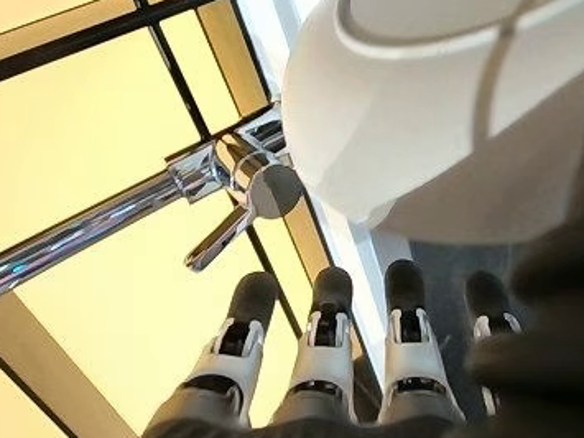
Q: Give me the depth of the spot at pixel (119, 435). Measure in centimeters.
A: The distance from the camera to the spot at pixel (119, 435) is 56.3 centimeters.
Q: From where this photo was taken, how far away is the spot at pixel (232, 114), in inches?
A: The spot at pixel (232, 114) sits 16.7 inches from the camera.
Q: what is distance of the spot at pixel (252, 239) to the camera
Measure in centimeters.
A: In camera coordinates, the spot at pixel (252, 239) has a depth of 50.8 centimeters.
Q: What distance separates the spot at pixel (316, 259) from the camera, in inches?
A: The distance from the camera to the spot at pixel (316, 259) is 21.4 inches.
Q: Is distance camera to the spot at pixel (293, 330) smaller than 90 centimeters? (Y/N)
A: Y.
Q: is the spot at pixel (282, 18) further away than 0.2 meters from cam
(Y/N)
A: Y.
